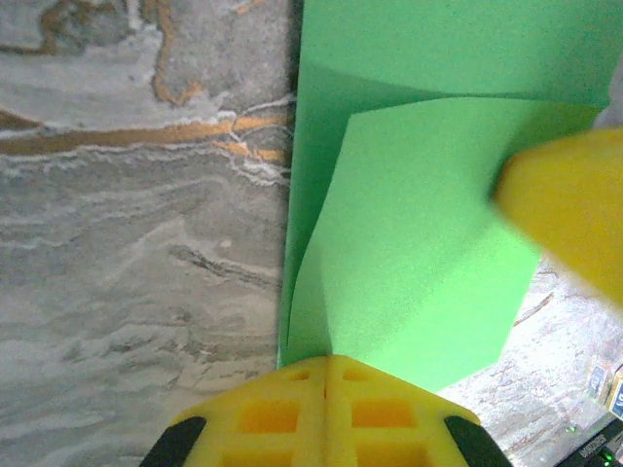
Out of the spot at pixel x=98, y=267 and the spot at pixel x=548, y=40, which is closer in?
the spot at pixel x=98, y=267
What's the depth to the spot at pixel x=329, y=62? I need it in millimeters. A rough figure will do.
approximately 59 mm
Given the spot at pixel x=68, y=266 and the spot at pixel x=391, y=218, return the one farther from the camera.
the spot at pixel x=391, y=218
